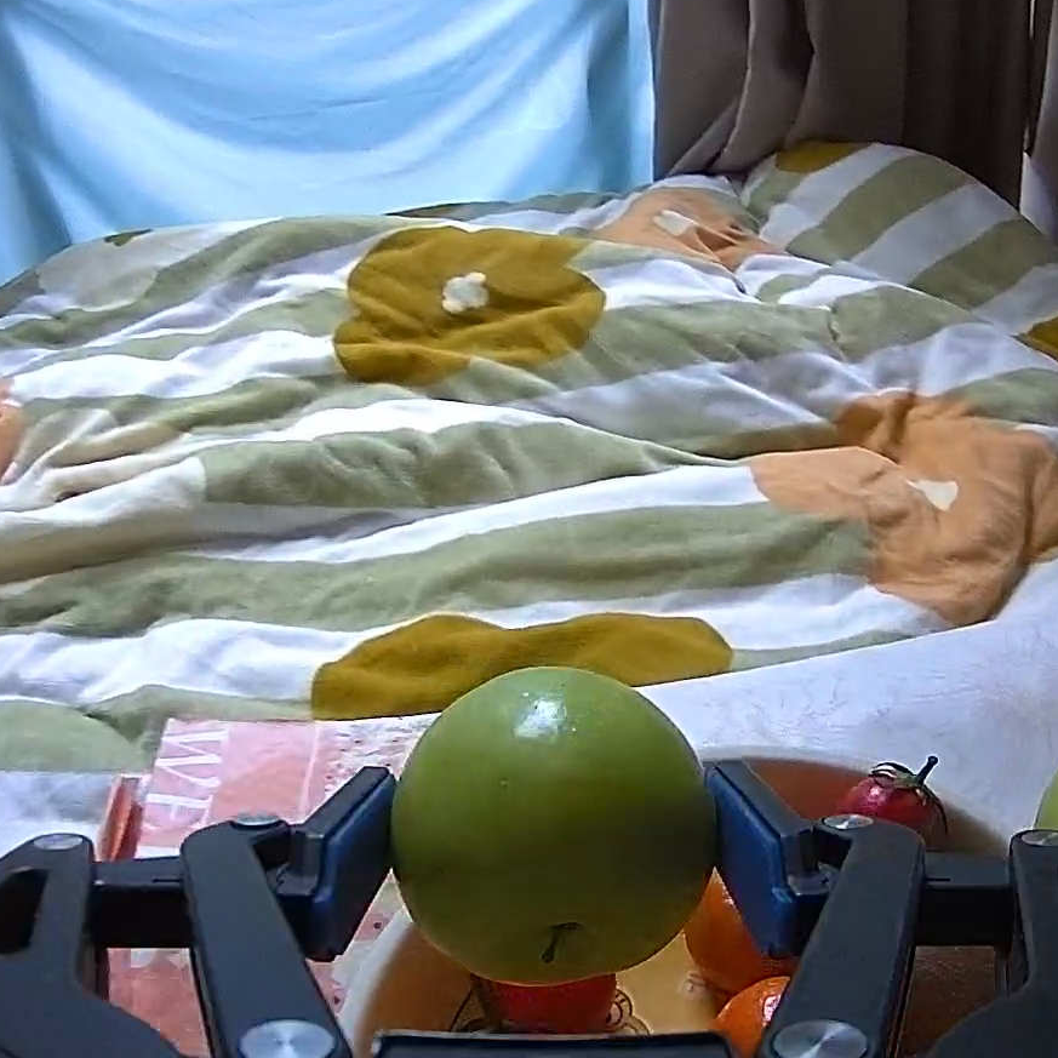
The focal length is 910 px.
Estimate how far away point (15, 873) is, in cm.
8.4
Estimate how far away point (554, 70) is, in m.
1.232
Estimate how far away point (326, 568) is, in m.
0.646
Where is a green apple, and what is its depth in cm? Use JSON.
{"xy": [550, 808], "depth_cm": 12.1}
